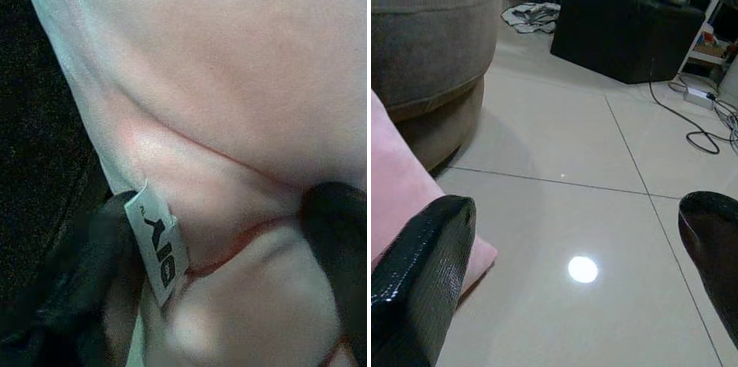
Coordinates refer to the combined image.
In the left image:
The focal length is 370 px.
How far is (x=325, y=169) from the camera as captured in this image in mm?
89

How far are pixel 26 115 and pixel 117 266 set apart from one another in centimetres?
6.3

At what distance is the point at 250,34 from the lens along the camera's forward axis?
2.74 inches

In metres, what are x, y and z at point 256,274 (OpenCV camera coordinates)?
(0.019, 0.023, 0.093)

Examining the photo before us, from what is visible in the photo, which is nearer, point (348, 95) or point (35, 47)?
point (348, 95)

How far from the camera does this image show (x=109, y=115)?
90 millimetres

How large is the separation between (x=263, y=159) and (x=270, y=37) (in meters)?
0.029

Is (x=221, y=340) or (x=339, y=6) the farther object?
(x=221, y=340)

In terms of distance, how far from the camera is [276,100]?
0.077 metres

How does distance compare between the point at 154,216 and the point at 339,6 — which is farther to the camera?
the point at 154,216

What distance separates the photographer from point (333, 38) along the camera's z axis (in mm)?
69

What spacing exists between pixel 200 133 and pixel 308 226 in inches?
1.51

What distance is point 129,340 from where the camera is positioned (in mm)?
82

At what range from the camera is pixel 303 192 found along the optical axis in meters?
0.095

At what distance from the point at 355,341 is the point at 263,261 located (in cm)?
2.7

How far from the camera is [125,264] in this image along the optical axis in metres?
0.074

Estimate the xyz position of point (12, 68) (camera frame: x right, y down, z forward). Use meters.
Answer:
(-0.045, -0.031, 0.100)

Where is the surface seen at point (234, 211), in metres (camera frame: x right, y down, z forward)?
(0.013, 0.007, 0.091)

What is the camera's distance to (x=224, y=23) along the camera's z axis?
0.227 ft

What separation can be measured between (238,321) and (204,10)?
0.232ft
